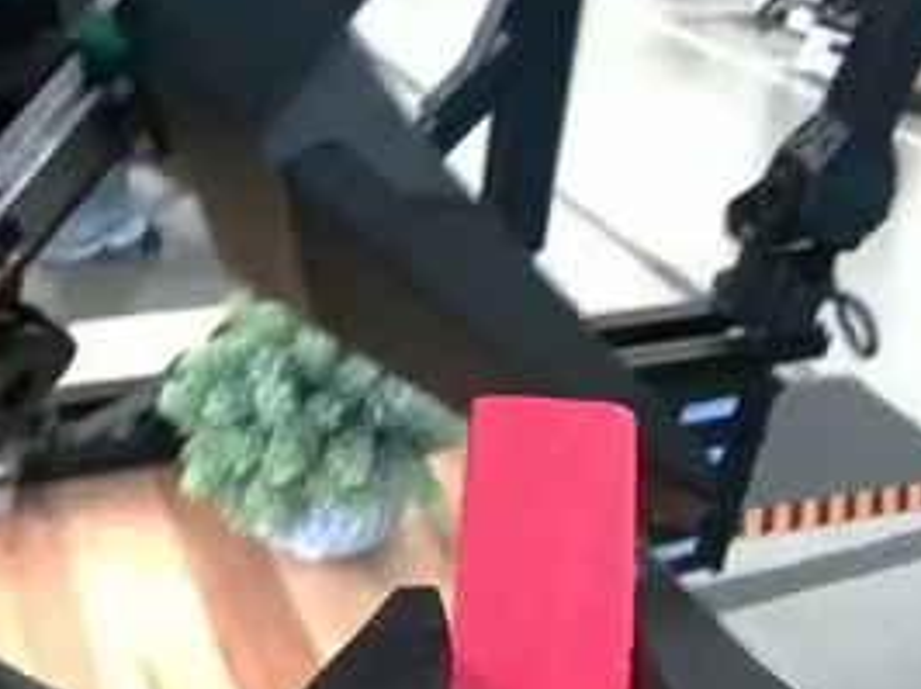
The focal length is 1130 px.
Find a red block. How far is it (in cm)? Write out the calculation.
Position in the image: (545, 514)
Edge pixels: (456, 613), (632, 619)
Apparent size = √((632 − 456)² + (619 − 613)²) = 176 px
Real size ≈ 1.4 cm
Depth = focal length × real size ÷ apparent size = 1130 × 1.4 ÷ 176 = 9.0 cm
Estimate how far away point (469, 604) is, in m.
0.09
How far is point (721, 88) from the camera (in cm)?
460.3
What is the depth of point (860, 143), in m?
0.77
